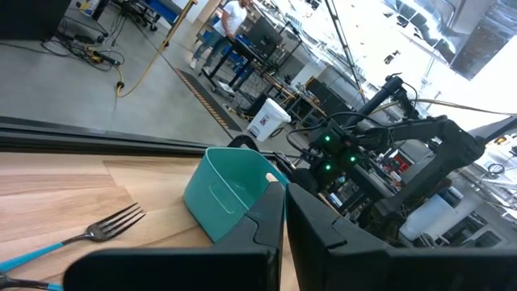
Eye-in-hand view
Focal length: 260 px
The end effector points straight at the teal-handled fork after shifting 0.163 m to the left and 0.105 m down.
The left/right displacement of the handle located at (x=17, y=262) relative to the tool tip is 0.186 m to the left.
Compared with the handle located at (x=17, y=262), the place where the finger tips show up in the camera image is higher.
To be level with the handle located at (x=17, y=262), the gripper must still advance 0.051 m.
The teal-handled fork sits 0.251 m from the camera.
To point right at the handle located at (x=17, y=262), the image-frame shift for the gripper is down.
